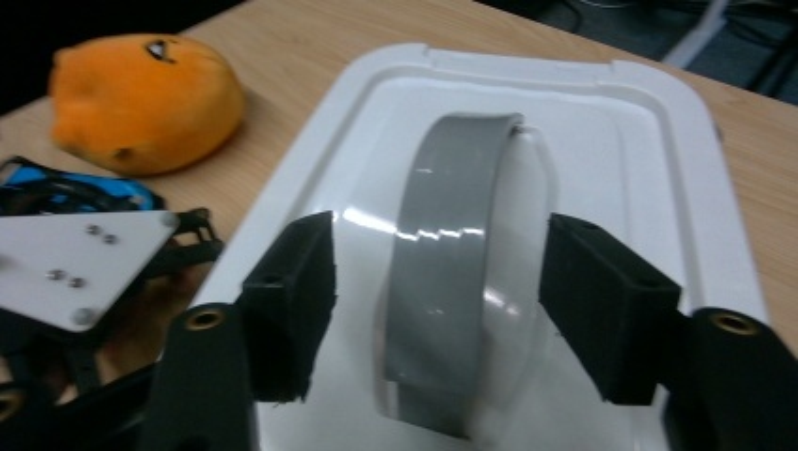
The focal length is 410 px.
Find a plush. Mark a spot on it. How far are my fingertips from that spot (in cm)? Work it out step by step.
Where the fingertips would meet: pixel (430, 256), depth ≈ 11.2 cm
Plush: pixel (147, 93), depth ≈ 30.0 cm
Ahead = object depth - fingertip depth = 30.0 - 11.2 = 18.8 cm
Right of the fingertips ≈ -19.3 cm
Down from the fingertips ≈ -10.7 cm
Straight-line distance = √(ahead² + right² + down²) = √(18.8² + (-19.3)² + (-10.7)²) = 29.0 cm
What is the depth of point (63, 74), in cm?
30.4
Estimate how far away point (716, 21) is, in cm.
146.2
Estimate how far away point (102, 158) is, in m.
0.313
